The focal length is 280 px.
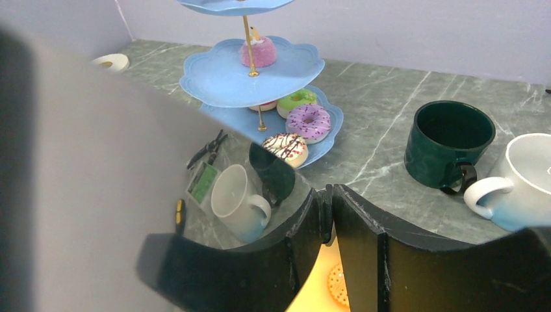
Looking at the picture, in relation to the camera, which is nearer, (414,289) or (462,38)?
(414,289)

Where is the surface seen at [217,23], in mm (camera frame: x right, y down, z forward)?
(-151, -317, 676)

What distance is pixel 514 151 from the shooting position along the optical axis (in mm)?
312

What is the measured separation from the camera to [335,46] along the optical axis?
1.967 ft

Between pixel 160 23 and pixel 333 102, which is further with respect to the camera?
pixel 160 23

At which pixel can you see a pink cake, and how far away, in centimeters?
[258,52], 40.7 centimeters

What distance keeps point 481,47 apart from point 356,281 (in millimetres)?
568

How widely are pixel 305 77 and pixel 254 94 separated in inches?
2.83

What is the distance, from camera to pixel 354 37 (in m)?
0.57

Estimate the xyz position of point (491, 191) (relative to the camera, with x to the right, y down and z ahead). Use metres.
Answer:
(0.217, 0.038, 0.287)

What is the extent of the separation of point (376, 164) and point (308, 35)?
13.34 inches

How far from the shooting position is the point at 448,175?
34.7 cm

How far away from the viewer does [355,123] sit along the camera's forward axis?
0.48 m

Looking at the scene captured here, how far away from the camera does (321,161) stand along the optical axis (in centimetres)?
43.5

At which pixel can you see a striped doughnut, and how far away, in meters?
(285, 147), 0.378 meters

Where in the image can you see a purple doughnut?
[308,121]

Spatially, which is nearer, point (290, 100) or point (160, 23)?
point (290, 100)

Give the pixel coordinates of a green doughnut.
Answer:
(296, 99)

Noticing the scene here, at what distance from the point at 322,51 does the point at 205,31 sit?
0.31 metres

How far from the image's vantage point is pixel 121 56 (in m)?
0.73

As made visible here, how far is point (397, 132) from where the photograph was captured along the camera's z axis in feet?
1.50
